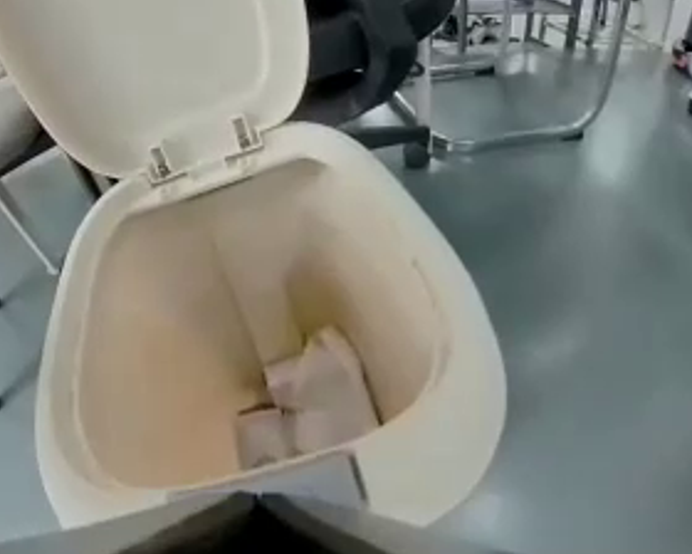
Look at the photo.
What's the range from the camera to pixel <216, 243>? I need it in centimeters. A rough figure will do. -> From the lens, pixel <216, 243> is about 31cm away.
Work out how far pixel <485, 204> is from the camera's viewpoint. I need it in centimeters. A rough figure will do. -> Pixel <485, 204> is at a depth of 83cm.
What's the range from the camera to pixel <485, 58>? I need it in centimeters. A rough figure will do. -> The range from the camera to pixel <485, 58> is 138cm.
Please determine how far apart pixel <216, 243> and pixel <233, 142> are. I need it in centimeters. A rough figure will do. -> Pixel <233, 142> lies at a distance from pixel <216, 243> of about 9cm.
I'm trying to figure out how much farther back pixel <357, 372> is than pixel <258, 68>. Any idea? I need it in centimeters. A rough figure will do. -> Pixel <357, 372> is farther from the camera than pixel <258, 68> by 20cm.
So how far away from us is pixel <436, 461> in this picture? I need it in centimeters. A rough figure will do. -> Measured from the camera, pixel <436, 461> is 13cm away.
